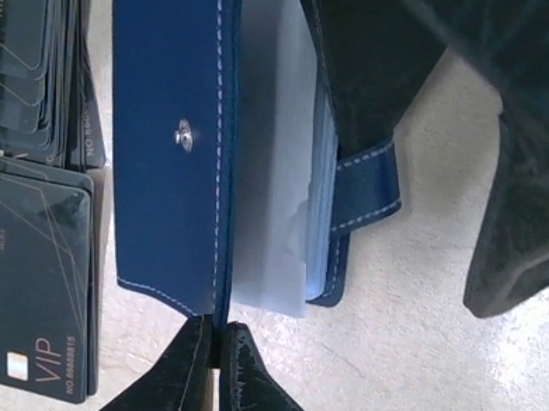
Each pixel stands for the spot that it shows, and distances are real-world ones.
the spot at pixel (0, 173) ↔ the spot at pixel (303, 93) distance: 11.3 centimeters
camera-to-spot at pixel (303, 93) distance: 15.4 centimeters
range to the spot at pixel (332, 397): 20.7 centimeters
